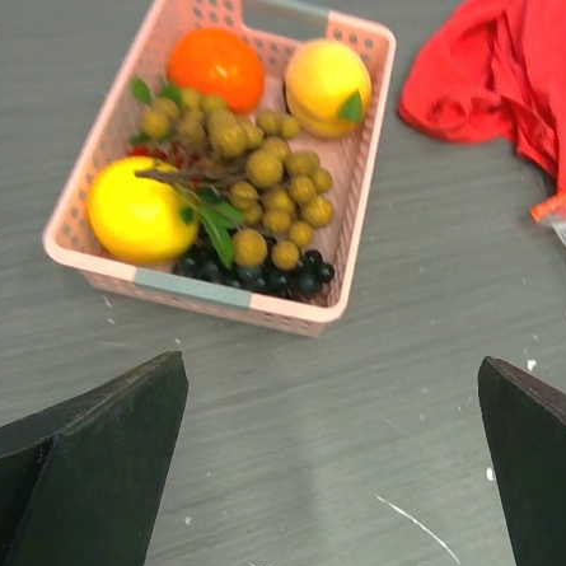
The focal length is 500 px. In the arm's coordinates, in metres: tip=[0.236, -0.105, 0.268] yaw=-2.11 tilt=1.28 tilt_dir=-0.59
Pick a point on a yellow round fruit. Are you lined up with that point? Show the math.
Yellow round fruit: pixel (139, 216)
Going straight down, the gripper lands at: (279, 456)
Gap right in the picture ≈ -0.111 m
Gap up in the picture ≈ 0.153 m
Picture right, in the arm's axes = (cos(yaw), sin(yaw)) = (cos(-2.11), sin(-2.11)) = (-0.513, -0.858)
Picture up, in the arm's axes = (-sin(yaw), cos(yaw)) = (0.858, -0.513)
Move = gap right · picture right + gap up · picture up = -0.111 · (-0.513, -0.858) + 0.153 · (0.858, -0.513) = (0.188, 0.017) m
Target = tip + move = (0.236, -0.105) + (0.188, 0.017) = (0.424, -0.088) m
Distance to move = √(0.188² + 0.017²) = 0.189 m
Lined up (within 0.02 m)? 0.189 ≥ 0.02, so no
